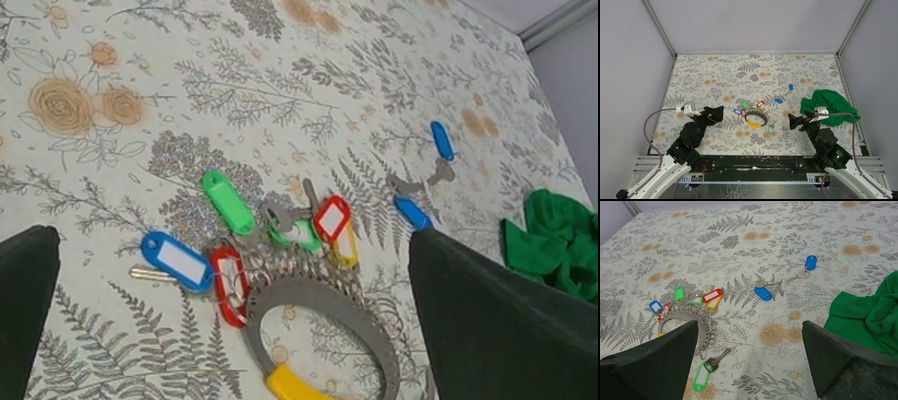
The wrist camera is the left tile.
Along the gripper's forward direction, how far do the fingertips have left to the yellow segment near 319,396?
roughly 3.8 centimeters
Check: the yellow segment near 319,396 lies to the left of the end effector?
no
